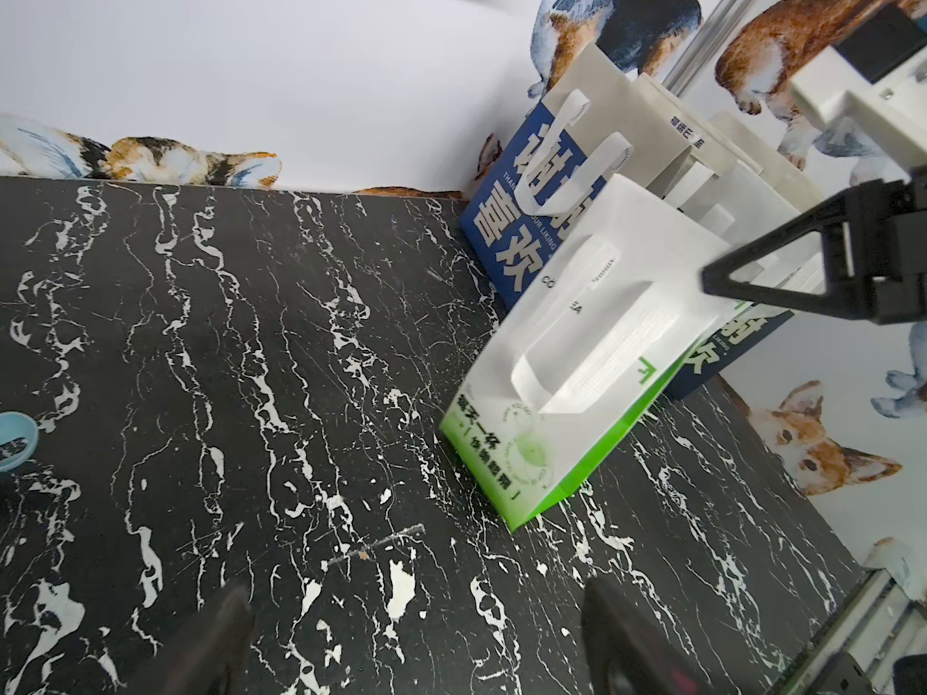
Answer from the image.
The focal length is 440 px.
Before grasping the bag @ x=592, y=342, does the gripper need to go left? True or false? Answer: False.
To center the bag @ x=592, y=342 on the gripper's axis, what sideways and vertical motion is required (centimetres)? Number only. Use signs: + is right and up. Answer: (12.2, -4.4)
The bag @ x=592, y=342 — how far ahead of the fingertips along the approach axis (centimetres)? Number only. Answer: 21.9
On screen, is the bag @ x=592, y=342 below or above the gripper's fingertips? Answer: Above.
